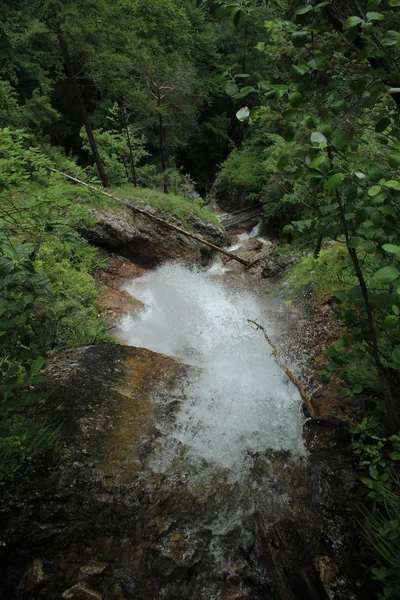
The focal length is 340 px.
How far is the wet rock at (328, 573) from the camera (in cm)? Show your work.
Edges: (322, 555), (333, 587)
Real span ≈ 28.3 cm
Span in the image = √((333 - 322)² + (587 - 555)²) = 34 px
Distance from the camera = focal length × real span / span in the image = 340 × 28.3 / 34 = 283.0 cm
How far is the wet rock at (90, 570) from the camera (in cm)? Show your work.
Edges: (77, 577), (107, 563)
Real span ≈ 27.9 cm
Span in the image = √((107 - 77)² + (577 - 563)²) = 33 px
Distance from the camera = focal length × real span / span in the image = 340 × 27.9 / 33 = 287.5 cm
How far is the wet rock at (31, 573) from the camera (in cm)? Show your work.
Edges: (43, 561), (20, 593)
Real span ≈ 31.2 cm
Span in the image = √((43 - 20)² + (593 - 561)²) = 39 px
Distance from the camera = focal length × real span / span in the image = 340 × 31.2 / 39 = 272.0 cm
